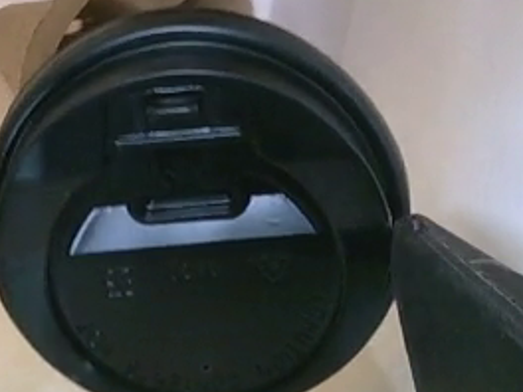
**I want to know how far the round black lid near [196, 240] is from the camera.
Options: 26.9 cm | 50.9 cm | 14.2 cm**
14.2 cm

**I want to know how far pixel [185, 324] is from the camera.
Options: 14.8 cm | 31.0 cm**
14.8 cm

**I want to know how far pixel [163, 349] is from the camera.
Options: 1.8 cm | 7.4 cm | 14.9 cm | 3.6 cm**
14.9 cm

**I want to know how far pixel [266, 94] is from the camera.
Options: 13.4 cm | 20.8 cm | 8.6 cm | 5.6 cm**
13.4 cm

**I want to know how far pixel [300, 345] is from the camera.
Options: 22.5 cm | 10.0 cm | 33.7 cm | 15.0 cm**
15.0 cm

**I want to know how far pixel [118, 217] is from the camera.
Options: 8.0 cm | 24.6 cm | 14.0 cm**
14.0 cm

